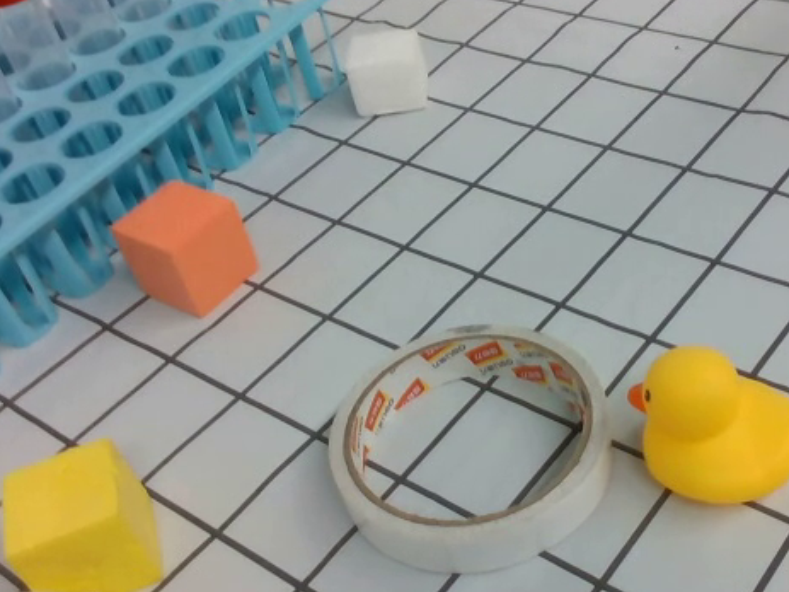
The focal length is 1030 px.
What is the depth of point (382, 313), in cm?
41.0
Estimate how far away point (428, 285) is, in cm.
41.8
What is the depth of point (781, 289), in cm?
38.9
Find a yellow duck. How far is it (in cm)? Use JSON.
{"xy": [725, 437], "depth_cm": 30.6}
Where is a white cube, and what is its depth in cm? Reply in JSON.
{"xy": [384, 62], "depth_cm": 49.9}
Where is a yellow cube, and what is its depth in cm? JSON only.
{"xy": [80, 536], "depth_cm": 30.4}
